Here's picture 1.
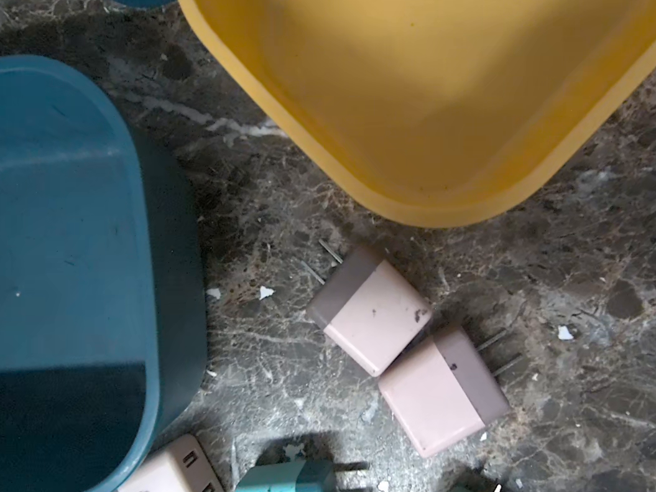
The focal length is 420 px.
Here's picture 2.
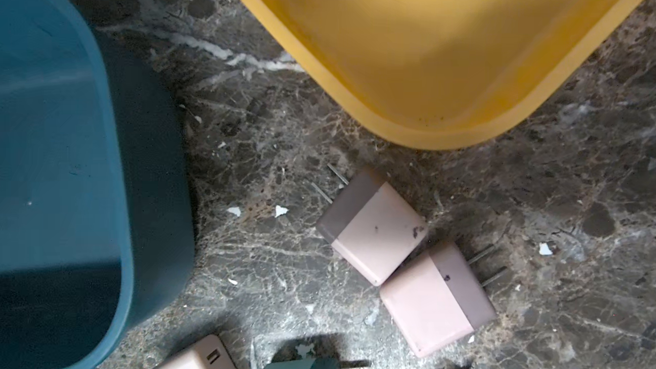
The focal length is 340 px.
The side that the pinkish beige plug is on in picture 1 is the right.
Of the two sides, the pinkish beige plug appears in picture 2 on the right.
